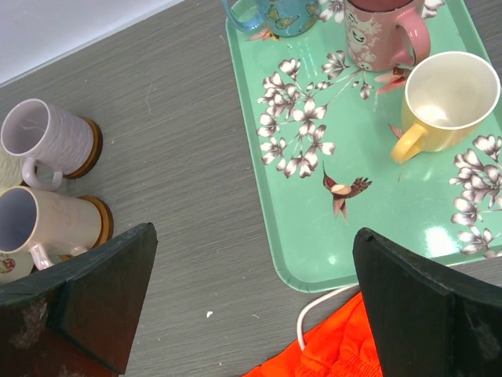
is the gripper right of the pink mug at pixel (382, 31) No.
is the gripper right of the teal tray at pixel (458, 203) No.
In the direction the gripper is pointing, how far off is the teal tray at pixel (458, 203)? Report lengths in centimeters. 15.6 cm.
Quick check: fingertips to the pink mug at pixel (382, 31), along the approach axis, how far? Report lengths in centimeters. 28.4 cm.
